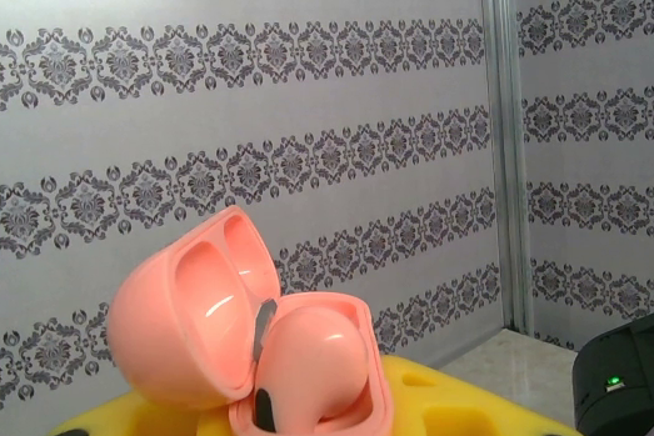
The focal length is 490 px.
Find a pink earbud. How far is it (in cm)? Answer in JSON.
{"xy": [311, 375], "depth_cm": 6.1}
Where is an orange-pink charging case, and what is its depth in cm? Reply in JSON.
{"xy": [181, 316], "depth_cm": 5.5}
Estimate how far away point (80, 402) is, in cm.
49.1
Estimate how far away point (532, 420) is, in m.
0.064
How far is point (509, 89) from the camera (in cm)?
77.9
